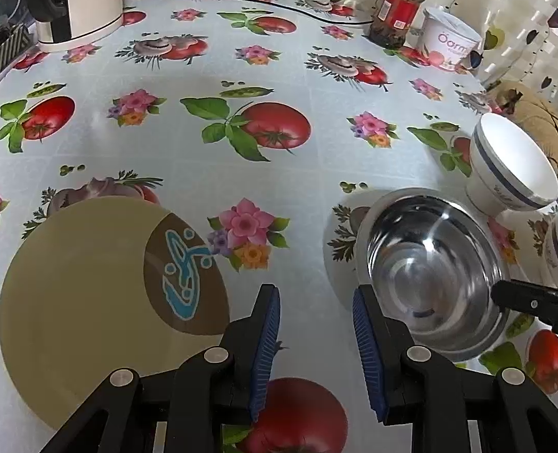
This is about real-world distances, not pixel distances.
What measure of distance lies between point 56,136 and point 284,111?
232 millimetres

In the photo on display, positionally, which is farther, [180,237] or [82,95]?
[82,95]

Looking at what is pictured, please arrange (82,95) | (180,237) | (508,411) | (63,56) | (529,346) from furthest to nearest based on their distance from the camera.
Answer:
(63,56), (82,95), (529,346), (180,237), (508,411)

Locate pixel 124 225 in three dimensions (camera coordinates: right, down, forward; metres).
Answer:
(-0.096, 0.000, 0.180)

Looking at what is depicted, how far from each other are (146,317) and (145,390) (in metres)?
0.10

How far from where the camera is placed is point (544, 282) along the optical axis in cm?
23.8

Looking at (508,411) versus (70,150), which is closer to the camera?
(508,411)

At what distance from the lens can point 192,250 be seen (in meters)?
0.18

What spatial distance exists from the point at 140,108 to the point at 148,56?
10.7 centimetres

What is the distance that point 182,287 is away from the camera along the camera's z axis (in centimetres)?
16.9

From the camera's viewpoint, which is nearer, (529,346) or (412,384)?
(412,384)

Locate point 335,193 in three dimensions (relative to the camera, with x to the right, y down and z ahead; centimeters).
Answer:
(4.7, -2.7, 25.7)

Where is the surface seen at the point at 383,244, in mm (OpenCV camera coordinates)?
(74, 13, 215)

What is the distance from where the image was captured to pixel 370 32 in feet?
1.45

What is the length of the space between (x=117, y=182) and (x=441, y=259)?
0.853ft

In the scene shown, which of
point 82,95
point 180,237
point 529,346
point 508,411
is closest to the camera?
point 508,411

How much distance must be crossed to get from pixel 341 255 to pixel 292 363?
86 millimetres

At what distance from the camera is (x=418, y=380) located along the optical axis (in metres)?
0.07

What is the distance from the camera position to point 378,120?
1.057 ft

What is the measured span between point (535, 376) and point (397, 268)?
0.578 ft

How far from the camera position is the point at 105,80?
0.954 feet

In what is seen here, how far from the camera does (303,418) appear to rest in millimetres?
165

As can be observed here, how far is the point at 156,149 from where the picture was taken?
0.25m
